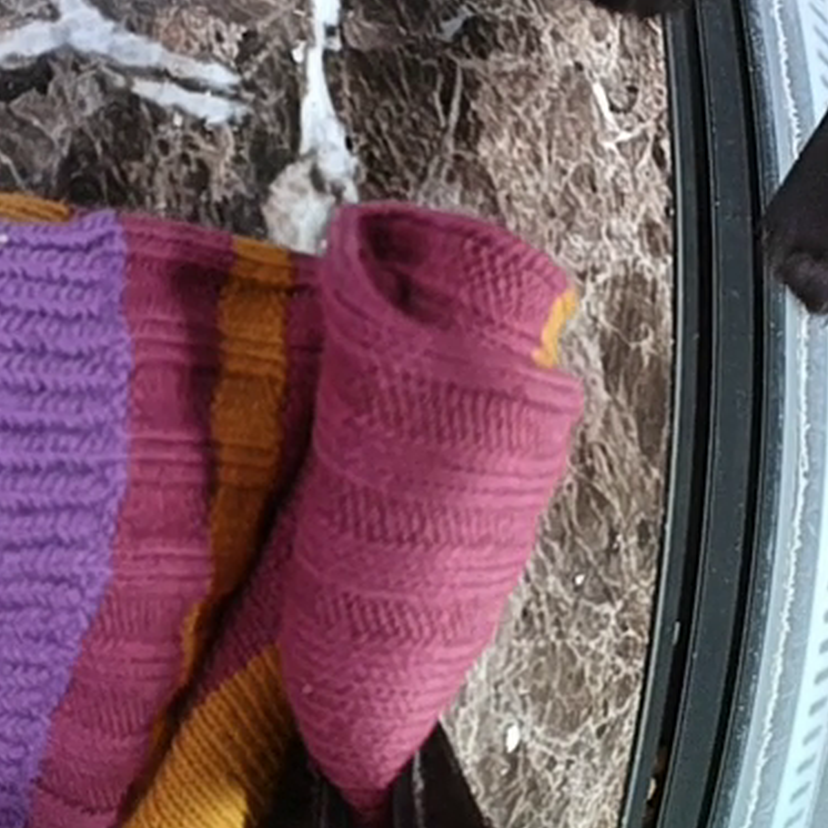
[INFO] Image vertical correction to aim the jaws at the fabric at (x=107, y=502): up
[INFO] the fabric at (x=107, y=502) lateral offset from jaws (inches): 1 to the left
